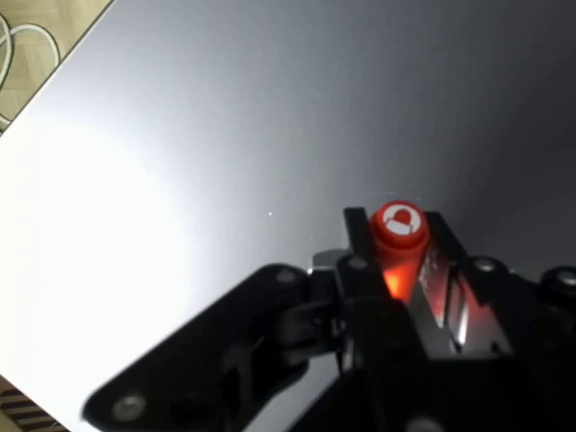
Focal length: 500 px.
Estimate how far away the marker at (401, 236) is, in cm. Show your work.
Physical span ≈ 2.9 cm
Edge pixels: (393, 201), (414, 286)
Apparent span = √((414 − 393)² + (286 − 201)²) = 88 px
Distance = focal length × physical span ÷ apparent span = 500 × 2.9 ÷ 88 = 16.5 cm
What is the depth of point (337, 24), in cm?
20.2
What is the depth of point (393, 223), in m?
0.157
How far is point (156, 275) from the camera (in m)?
0.263
